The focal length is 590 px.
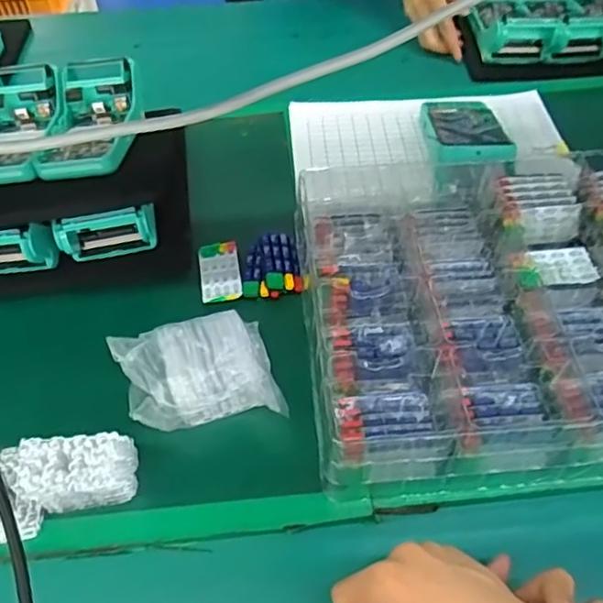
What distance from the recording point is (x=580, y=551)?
44.9 cm

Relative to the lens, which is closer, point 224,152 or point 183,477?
point 183,477

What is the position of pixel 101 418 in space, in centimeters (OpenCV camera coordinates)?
(-15.7, 9.2, 46.1)

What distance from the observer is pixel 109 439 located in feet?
1.310

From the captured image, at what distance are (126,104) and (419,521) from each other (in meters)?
0.492

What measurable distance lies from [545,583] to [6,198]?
547 mm

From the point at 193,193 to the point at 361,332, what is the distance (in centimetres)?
26.3

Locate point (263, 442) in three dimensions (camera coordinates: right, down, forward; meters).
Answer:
(-0.031, 0.114, 0.478)

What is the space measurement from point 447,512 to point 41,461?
284mm

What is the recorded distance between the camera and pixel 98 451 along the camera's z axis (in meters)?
0.393

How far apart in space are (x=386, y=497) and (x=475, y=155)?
333 mm

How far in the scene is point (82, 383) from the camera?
0.488 m

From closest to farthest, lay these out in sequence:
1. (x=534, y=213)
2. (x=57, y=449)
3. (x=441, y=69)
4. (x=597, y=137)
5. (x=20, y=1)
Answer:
1. (x=57, y=449)
2. (x=534, y=213)
3. (x=597, y=137)
4. (x=441, y=69)
5. (x=20, y=1)

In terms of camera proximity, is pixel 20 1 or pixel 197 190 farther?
pixel 20 1

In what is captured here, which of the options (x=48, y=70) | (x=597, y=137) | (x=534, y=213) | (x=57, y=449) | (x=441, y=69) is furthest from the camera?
(x=441, y=69)

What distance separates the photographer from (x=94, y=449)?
393 millimetres

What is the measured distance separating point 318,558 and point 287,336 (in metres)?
0.180

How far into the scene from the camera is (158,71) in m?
0.780

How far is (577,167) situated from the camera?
527 mm

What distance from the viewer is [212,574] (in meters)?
0.427

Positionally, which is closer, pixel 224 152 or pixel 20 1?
pixel 224 152

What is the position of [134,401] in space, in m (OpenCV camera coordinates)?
(-0.126, 0.076, 0.443)

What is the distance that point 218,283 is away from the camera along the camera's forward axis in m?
0.534
